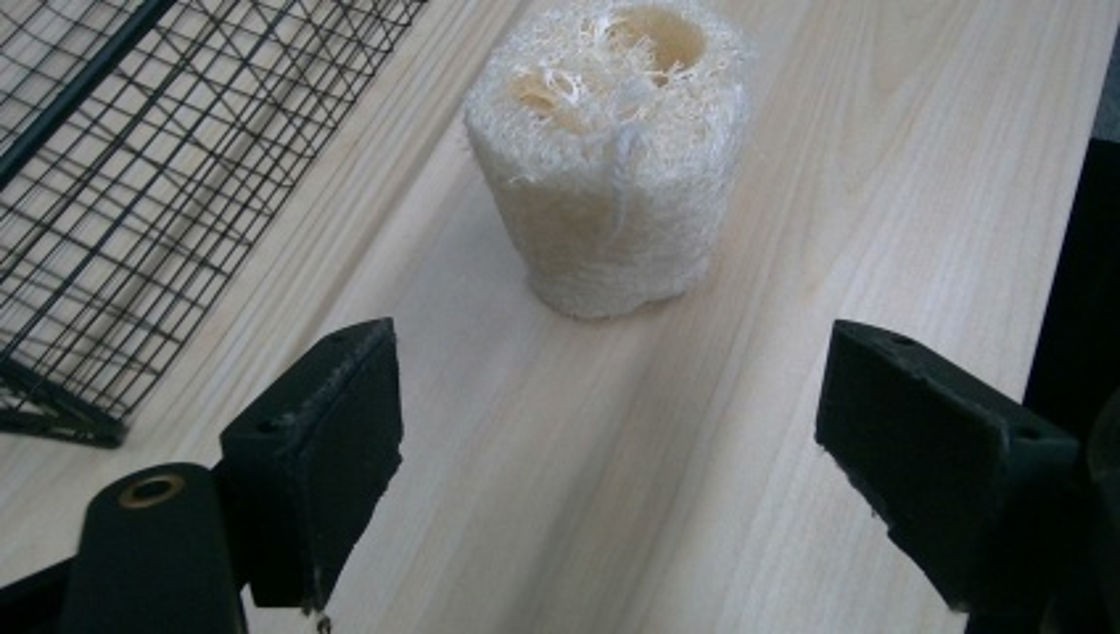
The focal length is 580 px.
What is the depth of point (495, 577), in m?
0.16
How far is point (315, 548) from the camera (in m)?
0.07
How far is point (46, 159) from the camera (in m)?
0.21
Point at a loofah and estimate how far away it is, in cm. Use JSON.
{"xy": [608, 93], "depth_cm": 11.8}
